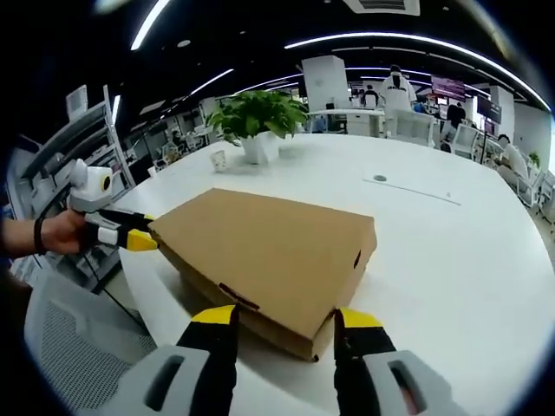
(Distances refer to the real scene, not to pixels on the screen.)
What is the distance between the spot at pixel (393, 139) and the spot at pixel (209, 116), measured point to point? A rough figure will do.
1.90m
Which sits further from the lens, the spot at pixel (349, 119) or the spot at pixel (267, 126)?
the spot at pixel (349, 119)
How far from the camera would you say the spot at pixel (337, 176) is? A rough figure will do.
0.50m
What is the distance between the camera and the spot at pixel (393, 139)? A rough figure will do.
1.62m
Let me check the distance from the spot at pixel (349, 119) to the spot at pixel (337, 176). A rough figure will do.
2.85m
